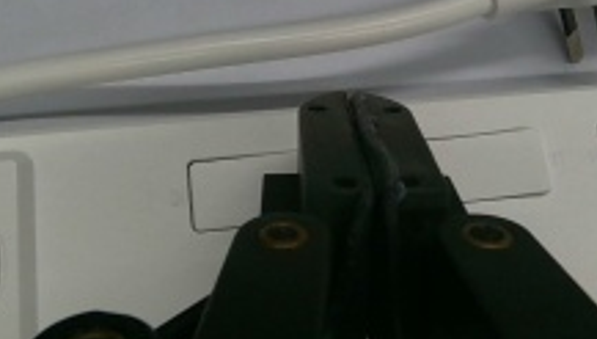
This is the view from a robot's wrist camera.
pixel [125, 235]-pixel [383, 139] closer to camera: pixel [383, 139]
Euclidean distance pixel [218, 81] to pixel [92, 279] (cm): 5.9
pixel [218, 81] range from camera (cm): 14.7
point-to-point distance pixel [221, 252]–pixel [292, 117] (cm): 3.0
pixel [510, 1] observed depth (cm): 13.5
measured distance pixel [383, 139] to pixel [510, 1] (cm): 6.7
